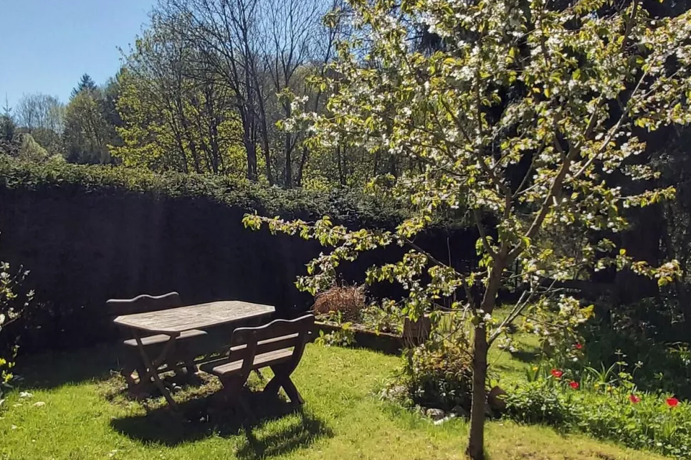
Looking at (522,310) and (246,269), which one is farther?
(246,269)

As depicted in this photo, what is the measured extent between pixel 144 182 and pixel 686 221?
28.1ft

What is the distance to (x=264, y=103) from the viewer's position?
72.4 ft

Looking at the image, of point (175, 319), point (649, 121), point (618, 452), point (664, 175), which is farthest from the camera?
point (664, 175)

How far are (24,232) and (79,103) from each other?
32.3 metres

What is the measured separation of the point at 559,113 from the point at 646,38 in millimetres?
607

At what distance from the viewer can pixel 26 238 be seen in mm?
6439

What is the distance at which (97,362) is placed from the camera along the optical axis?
6.42m

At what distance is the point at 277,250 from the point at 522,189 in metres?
6.10

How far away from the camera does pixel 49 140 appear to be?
1496 inches

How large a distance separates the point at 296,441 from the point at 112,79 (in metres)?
32.8

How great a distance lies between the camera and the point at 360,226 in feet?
36.5

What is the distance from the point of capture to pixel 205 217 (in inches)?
337

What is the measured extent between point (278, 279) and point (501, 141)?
6.24 metres

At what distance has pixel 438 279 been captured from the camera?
3850mm

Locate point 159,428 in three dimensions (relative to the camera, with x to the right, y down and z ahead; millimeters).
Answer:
(-1623, 1725, 4554)

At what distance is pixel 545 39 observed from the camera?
358 centimetres

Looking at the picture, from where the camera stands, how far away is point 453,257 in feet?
43.5

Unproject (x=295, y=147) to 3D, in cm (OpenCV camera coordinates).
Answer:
(-211, -334, 2278)

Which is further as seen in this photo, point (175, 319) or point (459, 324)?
point (175, 319)

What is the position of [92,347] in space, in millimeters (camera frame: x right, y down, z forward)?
(-3414, 1589, 7063)

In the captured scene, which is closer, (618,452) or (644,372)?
(618,452)

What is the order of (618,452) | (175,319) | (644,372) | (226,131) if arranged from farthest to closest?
(226,131), (644,372), (175,319), (618,452)
